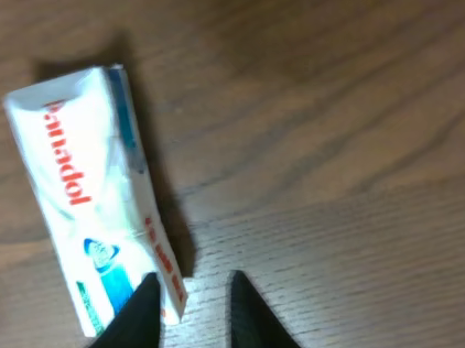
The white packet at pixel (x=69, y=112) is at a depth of 14.6 centimeters.
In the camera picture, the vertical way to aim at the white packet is up.
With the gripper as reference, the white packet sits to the left.
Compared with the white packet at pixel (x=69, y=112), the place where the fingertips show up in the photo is lower.
